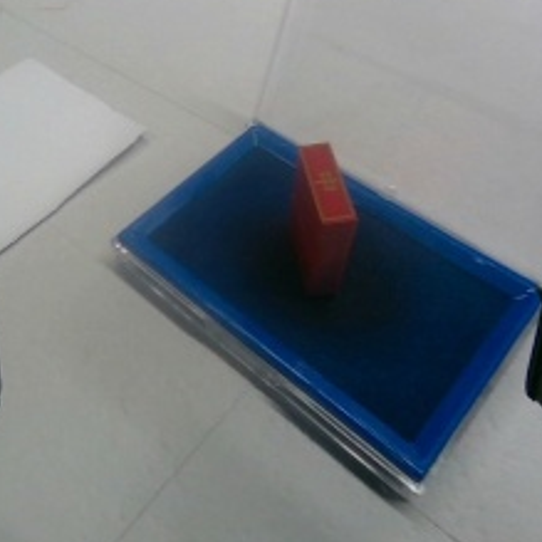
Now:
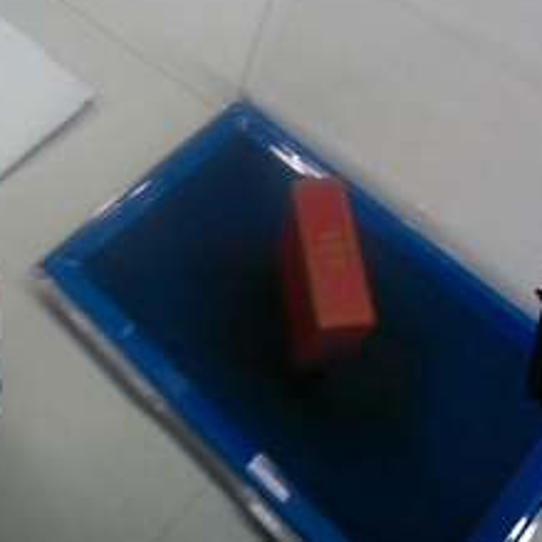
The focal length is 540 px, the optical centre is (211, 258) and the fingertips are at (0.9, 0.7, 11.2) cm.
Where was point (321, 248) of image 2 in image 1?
[319, 181]
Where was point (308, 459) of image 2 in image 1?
[324, 352]
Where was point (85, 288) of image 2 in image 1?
[150, 250]
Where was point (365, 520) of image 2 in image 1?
[370, 390]
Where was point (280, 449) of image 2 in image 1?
[304, 346]
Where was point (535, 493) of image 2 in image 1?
[491, 362]
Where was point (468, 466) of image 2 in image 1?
[441, 349]
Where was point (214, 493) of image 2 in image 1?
[255, 393]
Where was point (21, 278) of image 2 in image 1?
[98, 255]
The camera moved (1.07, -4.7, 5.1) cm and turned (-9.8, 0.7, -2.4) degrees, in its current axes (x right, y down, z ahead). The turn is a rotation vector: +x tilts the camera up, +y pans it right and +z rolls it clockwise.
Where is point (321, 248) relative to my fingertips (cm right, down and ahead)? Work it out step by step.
In image 1: (319, 181)
Lens distortion: small
Without the rotation = (319, 181) rotated by (9.8, -0.7, 2.4) degrees = (322, 88)
Disparity in y = 88 - 248 = -160 px
Pixels from centre = 88 - 258 = -170 px
Depth = (focal length * move down - pixels from centre * move ahead) / disparity = (540 * (-4.7) - (-170) * 5.1) / (-160) = (-2538 - (-867)) / (-160) = -1671 / (-160) = 10.4 cm
Right of the camera = (x - centre x) * depth / focal length = (321 - 211) * 10.4 / 540 = 2.1 cm
Down from the camera = (y - centre y) * depth / focal length = (248 - 258) * 10.4 / 540 = -0.2 cm
Offset = (right, down, depth) - fingertips = (2.1, -0.2, 10.4) - (0.9, 0.7, 11.2) = (1.2, -0.9, -0.8) cm
Would the fingertips close on that exact spot? maybe
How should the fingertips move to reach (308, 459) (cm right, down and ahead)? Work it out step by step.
In image 1: (324, 352)
Lens distortion: small
Without the rotation = (324, 352) rotated by (9.8, -0.7, 2.4) degrees = (313, 263)
Disparity in y = 263 - 459 = -196 px
Pixels from centre = 263 - 258 = 5 px
Depth = (focal length * move down - pixels from centre * move ahead) / disparity = (540 * (-4.7) - 5 * 5.1) / (-196) = (-2538 - 25.5) / (-196) = -2563.5 / (-196) = 13.1 cm
Right of the camera = (x - centre x) * depth / focal length = (308 - 211) * 13.1 / 540 = 2.4 cm
Down from the camera = (y - centre y) * depth / focal length = (459 - 258) * 13.1 / 540 = 4.9 cm
Offset = (right, down, depth) - fingertips = (2.4, 4.9, 13.1) - (0.9, 0.7, 11.2) = (1.5, 4.2, 1.9) cm
Would the fingertips close on that exact spot? no
